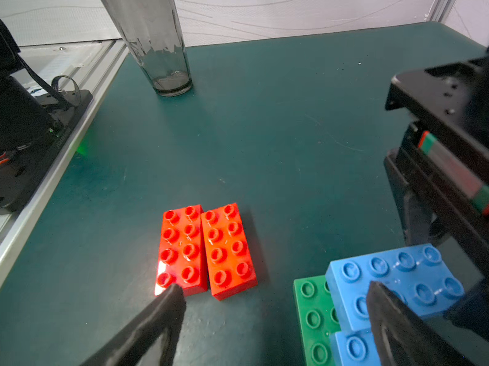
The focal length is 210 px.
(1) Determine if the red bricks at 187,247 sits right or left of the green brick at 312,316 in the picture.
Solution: Left.
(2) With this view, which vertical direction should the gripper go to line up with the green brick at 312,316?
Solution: Down.
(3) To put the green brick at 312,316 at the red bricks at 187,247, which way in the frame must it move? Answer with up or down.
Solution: Up.
